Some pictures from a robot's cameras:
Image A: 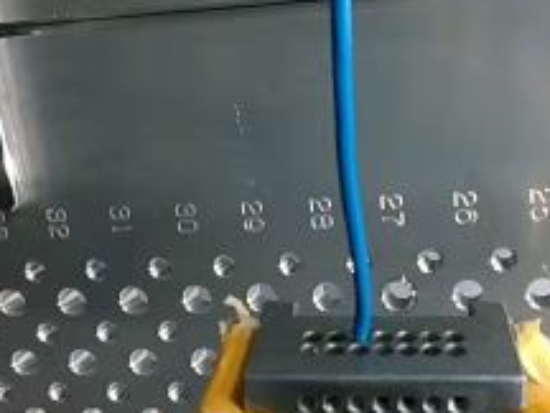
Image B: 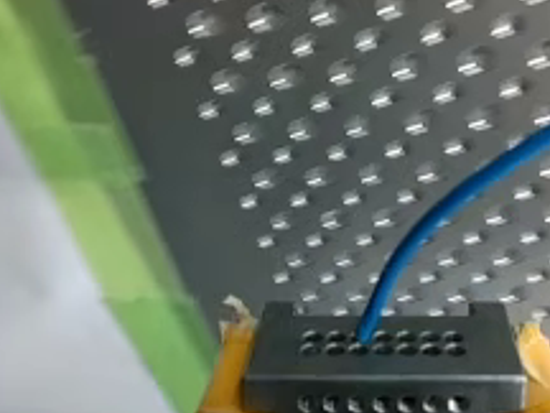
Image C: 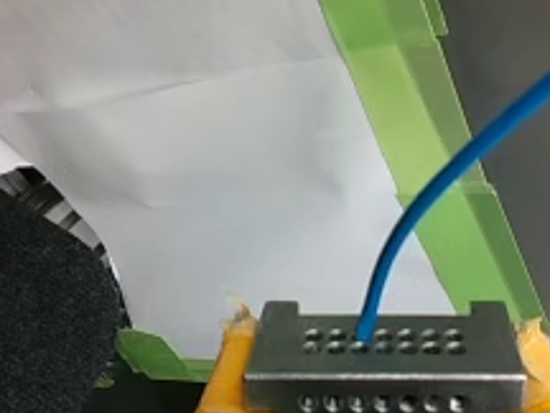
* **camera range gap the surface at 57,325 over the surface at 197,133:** 0.131 metres
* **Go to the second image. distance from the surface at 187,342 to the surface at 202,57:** 0.157 metres
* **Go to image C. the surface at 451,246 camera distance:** 0.323 metres
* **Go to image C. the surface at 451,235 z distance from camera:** 0.319 metres
